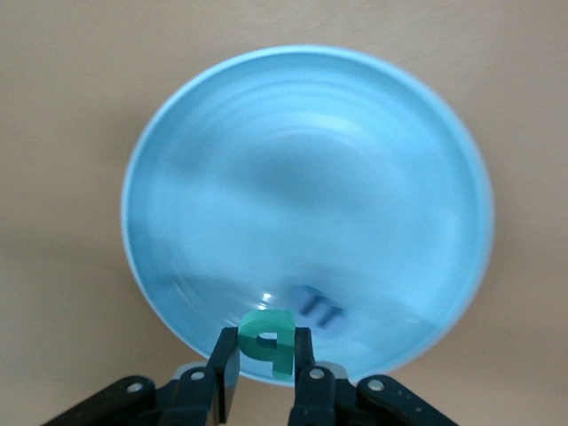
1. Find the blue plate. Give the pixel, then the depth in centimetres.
<302, 186>, 19.9 cm
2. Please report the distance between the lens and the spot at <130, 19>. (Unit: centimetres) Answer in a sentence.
It's roughly 18.0 cm from the lens.
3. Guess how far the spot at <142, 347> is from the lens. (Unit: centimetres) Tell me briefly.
Approximately 25.1 cm.
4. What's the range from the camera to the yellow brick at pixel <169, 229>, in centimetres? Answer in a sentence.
This photo doesn't show any yellow brick.
